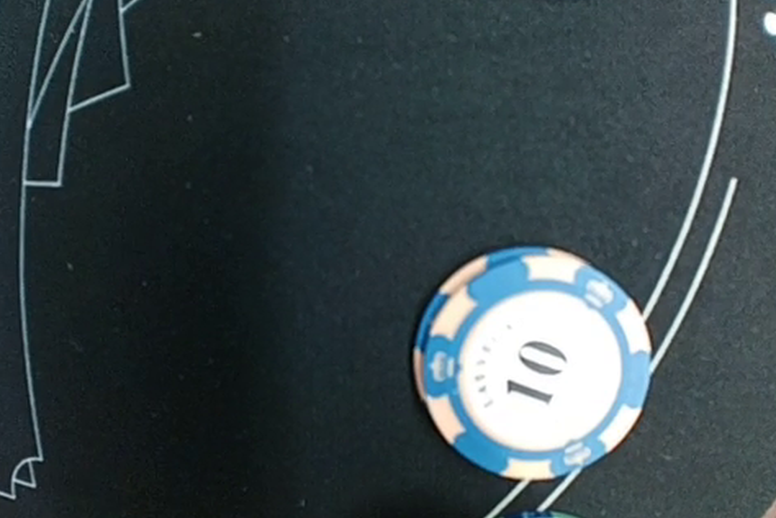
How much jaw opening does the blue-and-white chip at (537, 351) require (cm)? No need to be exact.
4 cm
